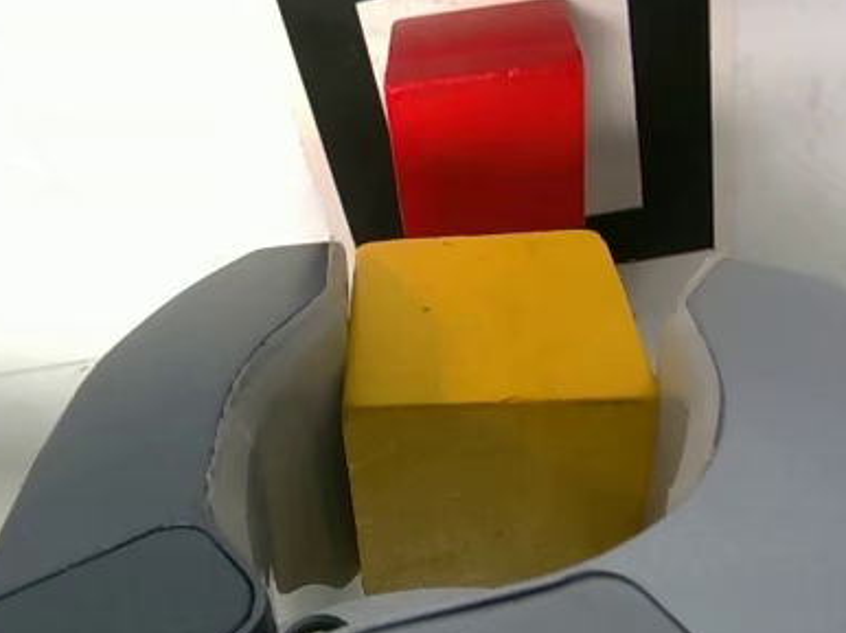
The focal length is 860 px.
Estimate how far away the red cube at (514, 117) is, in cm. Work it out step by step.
Real size ~ 4.0 cm
Endpoints: (389, 128), (586, 111)
Size in the image = sqrt((586 - 389)**2 + (128 - 111)**2) = 198 px
Depth = focal length * real size / size in the image = 860 * 4.0 / 198 = 17.4 cm
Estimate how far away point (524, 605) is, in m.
0.061
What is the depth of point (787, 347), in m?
0.083
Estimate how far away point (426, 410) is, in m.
0.106
